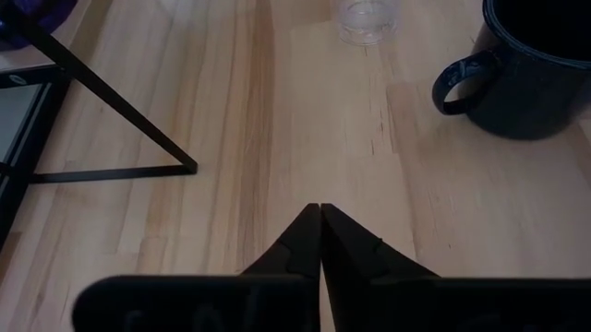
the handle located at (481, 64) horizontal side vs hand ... right
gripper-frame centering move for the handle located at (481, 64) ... right 111 mm / up 54 mm
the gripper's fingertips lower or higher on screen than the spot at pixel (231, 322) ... higher
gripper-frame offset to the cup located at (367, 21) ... right 64 mm / up 95 mm / forward 259 mm
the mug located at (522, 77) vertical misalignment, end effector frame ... up 46 mm
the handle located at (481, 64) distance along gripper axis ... 111 mm
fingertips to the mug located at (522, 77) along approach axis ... 96 mm
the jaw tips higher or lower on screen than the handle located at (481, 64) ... lower
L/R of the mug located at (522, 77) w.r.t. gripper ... right
